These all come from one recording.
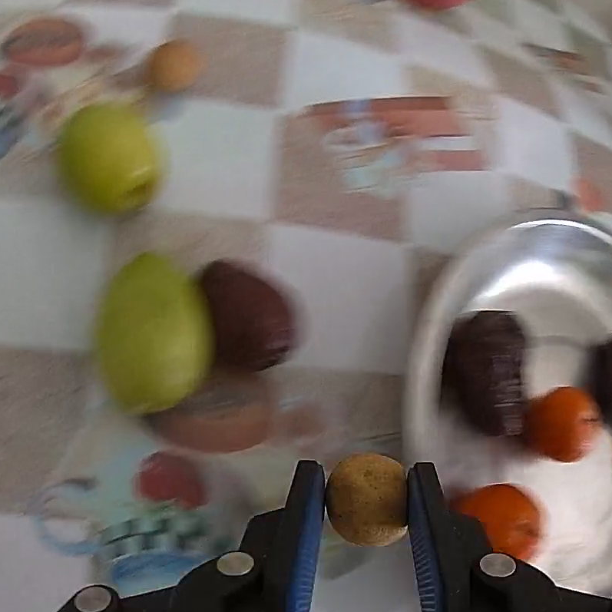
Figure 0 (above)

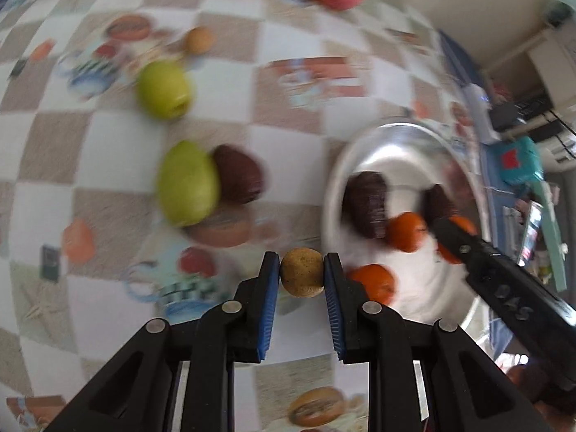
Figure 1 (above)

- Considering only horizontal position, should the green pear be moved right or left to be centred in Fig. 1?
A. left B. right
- B. right
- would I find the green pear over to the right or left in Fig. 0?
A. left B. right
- A. left
